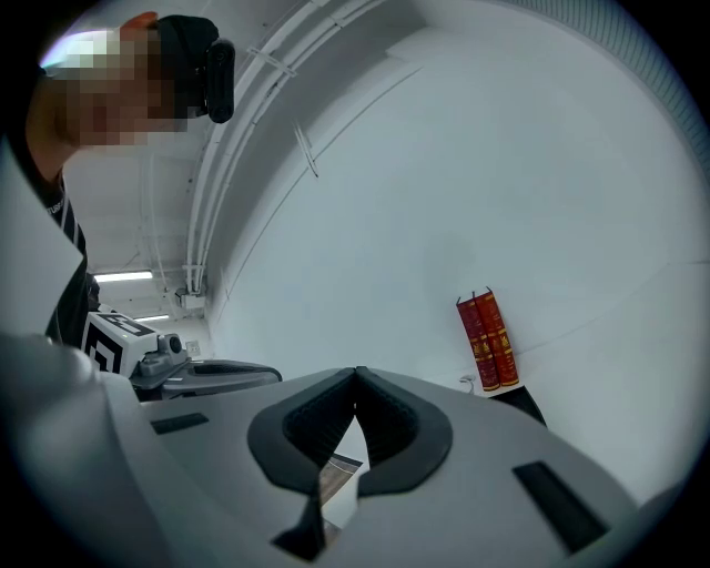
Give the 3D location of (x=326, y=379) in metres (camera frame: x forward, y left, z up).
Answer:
(0.091, 0.017, -0.056)

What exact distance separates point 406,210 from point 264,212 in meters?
1.31

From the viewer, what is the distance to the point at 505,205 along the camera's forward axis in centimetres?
41.7

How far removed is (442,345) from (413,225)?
0.48m

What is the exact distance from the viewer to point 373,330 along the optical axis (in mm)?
758

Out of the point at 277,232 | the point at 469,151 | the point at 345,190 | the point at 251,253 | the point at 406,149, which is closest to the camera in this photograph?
the point at 469,151

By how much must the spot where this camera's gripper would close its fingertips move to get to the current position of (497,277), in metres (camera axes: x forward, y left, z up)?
(0.351, -0.474, 0.076)

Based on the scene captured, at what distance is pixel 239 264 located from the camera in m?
1.82

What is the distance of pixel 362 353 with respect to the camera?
0.80 metres

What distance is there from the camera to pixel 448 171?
0.52 metres

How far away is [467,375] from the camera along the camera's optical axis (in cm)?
48.9

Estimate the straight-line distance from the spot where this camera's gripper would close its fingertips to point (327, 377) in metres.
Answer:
0.02

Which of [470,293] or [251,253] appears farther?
[251,253]

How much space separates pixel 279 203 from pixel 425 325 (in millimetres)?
1332

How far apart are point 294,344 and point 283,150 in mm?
1604

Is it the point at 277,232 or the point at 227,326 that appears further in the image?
the point at 227,326

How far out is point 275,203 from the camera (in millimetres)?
1231

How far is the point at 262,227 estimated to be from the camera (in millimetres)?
1382

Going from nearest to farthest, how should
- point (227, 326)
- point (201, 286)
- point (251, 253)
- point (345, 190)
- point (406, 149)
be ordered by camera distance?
1. point (406, 149)
2. point (345, 190)
3. point (251, 253)
4. point (227, 326)
5. point (201, 286)

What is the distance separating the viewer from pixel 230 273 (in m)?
2.09

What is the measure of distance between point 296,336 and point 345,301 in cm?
55.2

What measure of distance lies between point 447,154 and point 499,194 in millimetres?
253

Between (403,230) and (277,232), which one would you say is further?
(277,232)

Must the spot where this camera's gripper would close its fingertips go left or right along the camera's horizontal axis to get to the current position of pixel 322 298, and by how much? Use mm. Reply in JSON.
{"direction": "left", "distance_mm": 185}

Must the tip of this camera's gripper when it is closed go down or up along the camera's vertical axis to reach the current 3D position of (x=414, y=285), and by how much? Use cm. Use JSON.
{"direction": "up", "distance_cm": 5.0}

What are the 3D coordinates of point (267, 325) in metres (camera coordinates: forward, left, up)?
(1.419, 0.808, -0.374)

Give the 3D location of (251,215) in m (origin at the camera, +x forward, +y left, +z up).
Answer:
(1.536, 1.106, 0.732)
